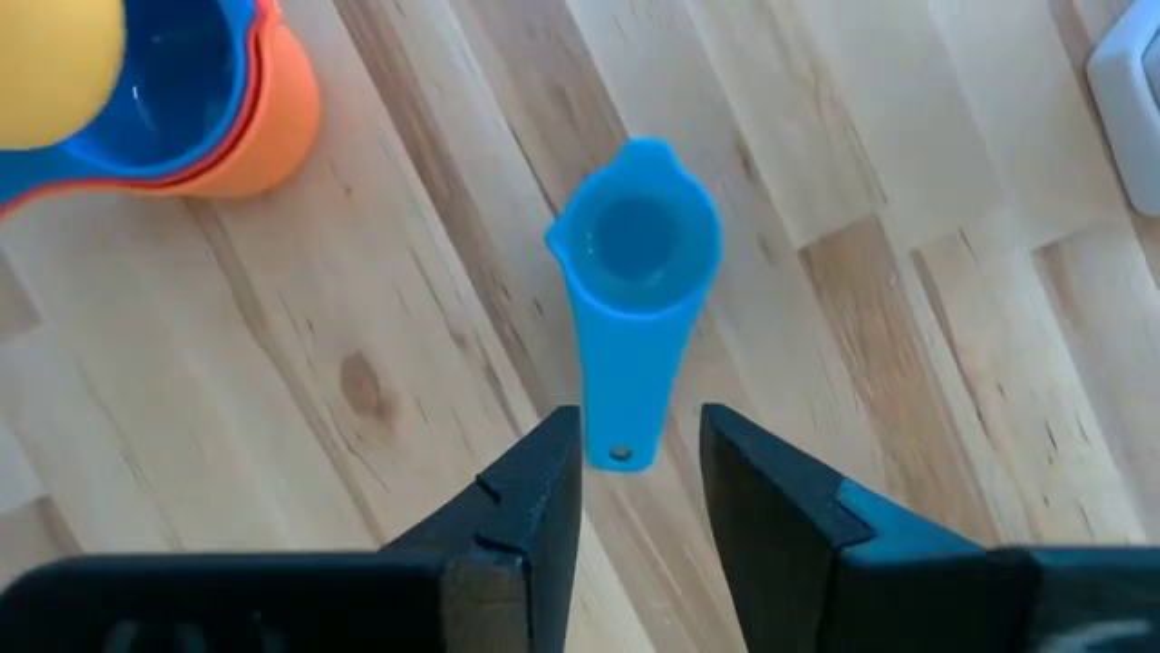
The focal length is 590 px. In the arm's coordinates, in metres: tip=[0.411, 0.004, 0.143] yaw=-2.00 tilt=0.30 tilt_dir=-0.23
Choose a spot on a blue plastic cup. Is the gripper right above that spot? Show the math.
Blue plastic cup: pixel (635, 236)
Going straight down, the gripper lands at: (637, 355)
Error right in the picture ≈ -0.001 m
Error up in the picture ≈ 0.048 m
Picture right, in the arm's axes = (cos(yaw), sin(yaw)) = (cos(-2.00), sin(-2.00)) = (-0.416, -0.909)
Picture up, in the arm's axes = (-sin(yaw), cos(yaw)) = (0.909, -0.416)
Move = error right · picture right + error up · picture up = -0.001 · (-0.416, -0.909) + 0.048 · (0.909, -0.416) = (0.044, -0.019) m
Goal = tip + move = (0.411, 0.004) + (0.044, -0.019) = (0.455, -0.015) m
Distance to move = √(0.044² + (-0.019)²) = 0.048 m
Lined up (within 0.02 m)? 0.048 ≥ 0.02, so no
